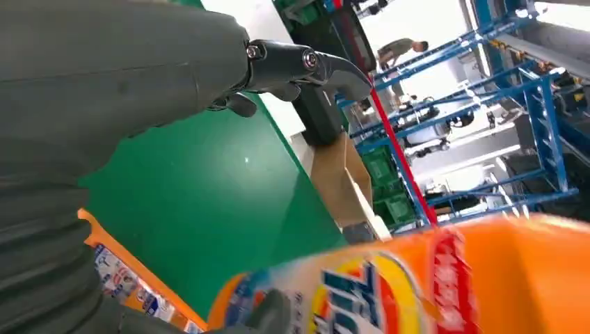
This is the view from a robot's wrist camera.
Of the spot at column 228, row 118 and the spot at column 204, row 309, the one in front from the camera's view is the spot at column 204, row 309.
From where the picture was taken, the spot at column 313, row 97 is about 33.5 inches away.
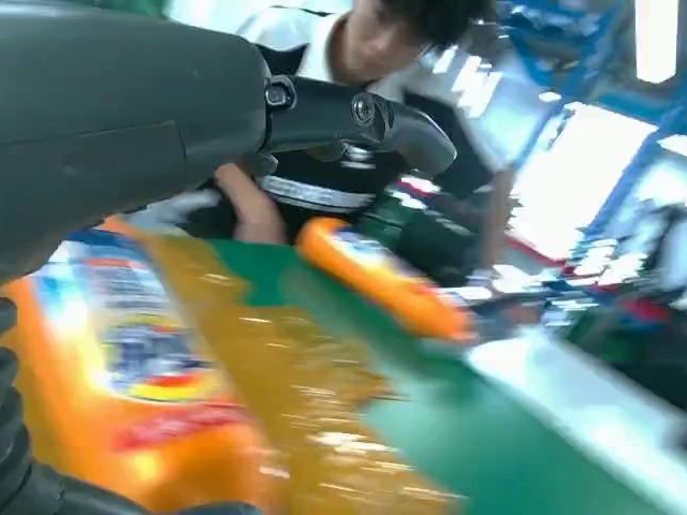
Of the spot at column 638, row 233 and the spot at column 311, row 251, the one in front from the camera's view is the spot at column 311, row 251.
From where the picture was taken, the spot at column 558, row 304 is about 80.0 inches away.
